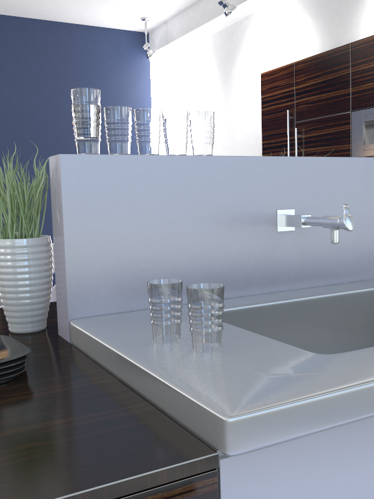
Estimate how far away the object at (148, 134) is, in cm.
149.4
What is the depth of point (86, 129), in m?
1.379
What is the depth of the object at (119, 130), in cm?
145.4
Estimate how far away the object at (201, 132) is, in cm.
157.4
